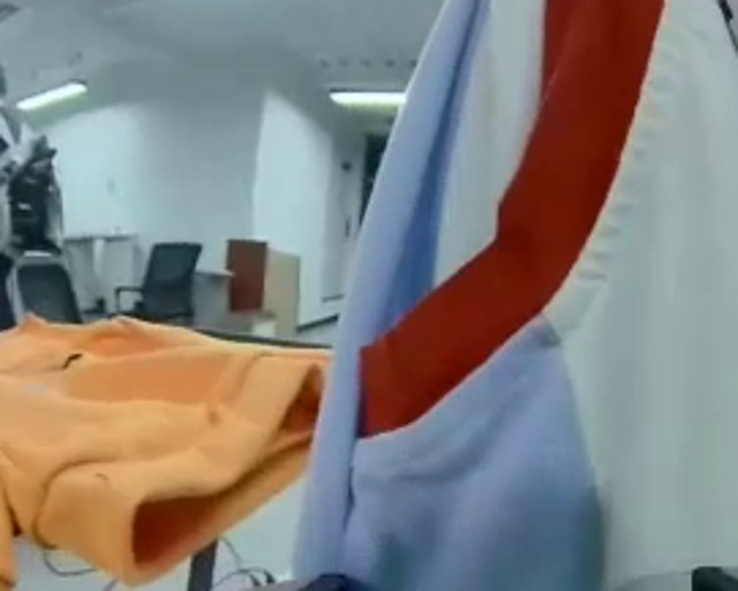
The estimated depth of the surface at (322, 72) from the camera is 453.9 centimeters.
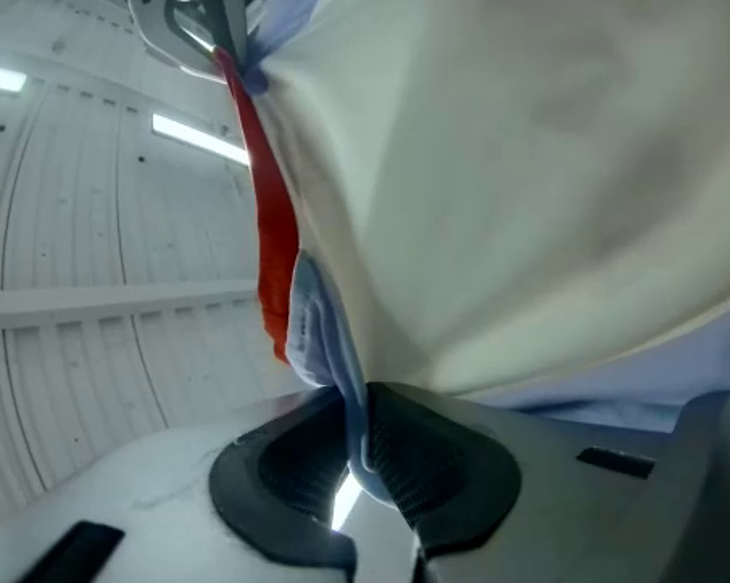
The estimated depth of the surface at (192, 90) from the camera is 218.2 centimeters.
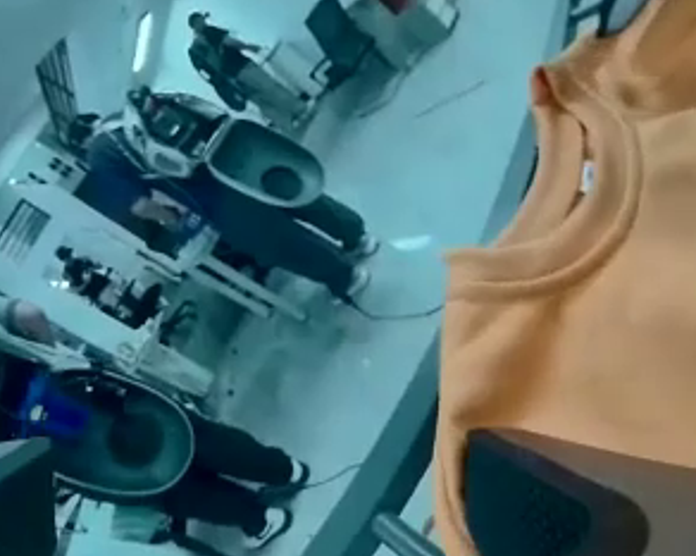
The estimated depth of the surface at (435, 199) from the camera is 180.1 centimeters.
